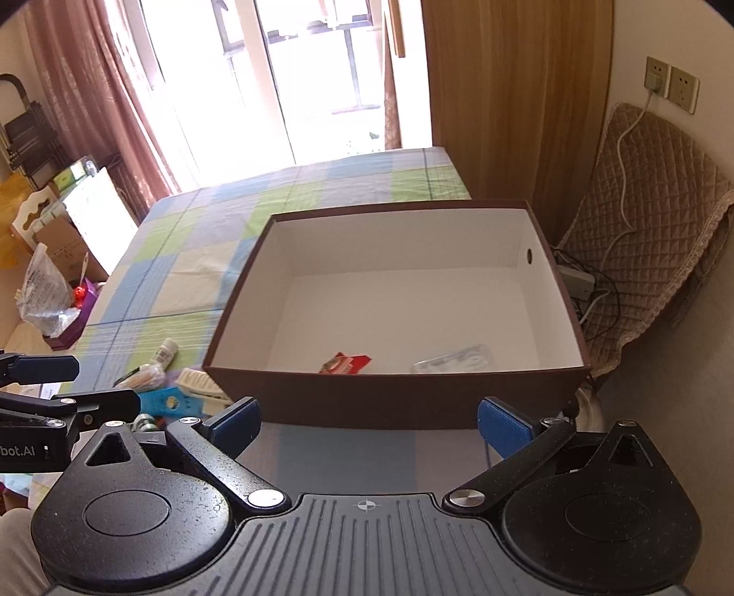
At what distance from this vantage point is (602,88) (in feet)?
1.927

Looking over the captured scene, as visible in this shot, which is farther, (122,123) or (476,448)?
(122,123)

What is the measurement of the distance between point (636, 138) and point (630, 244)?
0.254 m

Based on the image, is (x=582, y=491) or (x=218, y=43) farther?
(x=218, y=43)

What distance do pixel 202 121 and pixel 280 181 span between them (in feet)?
5.090

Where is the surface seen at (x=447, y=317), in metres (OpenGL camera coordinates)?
(0.106, 0.001, -0.437)

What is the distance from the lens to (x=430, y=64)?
603 mm

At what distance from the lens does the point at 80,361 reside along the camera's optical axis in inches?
19.20

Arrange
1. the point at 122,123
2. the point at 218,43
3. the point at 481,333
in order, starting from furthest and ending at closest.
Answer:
the point at 218,43 > the point at 122,123 > the point at 481,333

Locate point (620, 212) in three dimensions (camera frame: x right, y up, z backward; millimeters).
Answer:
(610, 253, -629)

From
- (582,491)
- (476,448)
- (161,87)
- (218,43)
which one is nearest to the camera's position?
(582,491)

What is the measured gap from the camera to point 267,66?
134.9 centimetres

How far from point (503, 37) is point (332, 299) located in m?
0.705

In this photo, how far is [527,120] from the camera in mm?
697

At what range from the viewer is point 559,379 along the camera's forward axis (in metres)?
0.250

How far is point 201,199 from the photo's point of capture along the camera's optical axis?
776mm

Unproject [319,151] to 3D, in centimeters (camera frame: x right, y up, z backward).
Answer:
(-36.6, 133.5, -251.5)

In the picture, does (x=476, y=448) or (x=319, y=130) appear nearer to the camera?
(x=476, y=448)

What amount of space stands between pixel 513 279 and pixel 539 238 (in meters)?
0.115

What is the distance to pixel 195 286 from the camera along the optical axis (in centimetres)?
56.2

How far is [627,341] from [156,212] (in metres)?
1.231

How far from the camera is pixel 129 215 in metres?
1.353

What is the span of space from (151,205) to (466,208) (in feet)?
5.678
